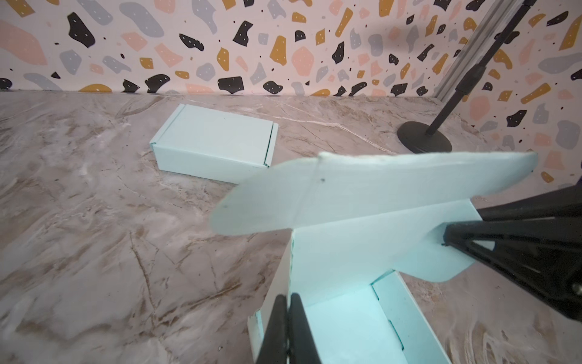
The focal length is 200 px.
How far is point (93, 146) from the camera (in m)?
0.30
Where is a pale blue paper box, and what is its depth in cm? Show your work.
Location: (207, 143)
Opposite edges: (155, 133), (272, 155)
Apparent size = √((272 − 155)² + (155 − 133)²) = 119 px
Real size ≈ 15.8 cm
Depth = focal length × real size / apparent size = 200 × 15.8 / 119 = 26.6 cm
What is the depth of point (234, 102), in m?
0.43
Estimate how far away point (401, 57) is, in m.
0.56
